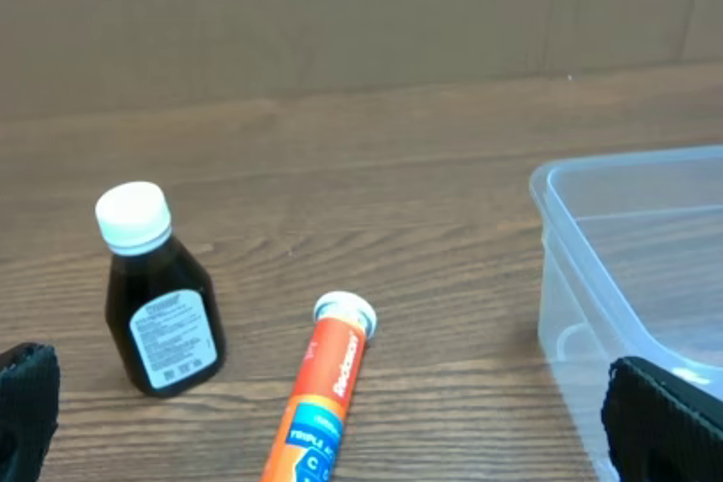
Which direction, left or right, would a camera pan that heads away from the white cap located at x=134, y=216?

Right.

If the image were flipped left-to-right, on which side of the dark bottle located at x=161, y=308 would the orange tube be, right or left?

Left.

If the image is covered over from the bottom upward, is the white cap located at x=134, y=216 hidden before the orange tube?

No.

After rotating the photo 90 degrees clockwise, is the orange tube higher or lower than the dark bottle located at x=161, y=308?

Lower.

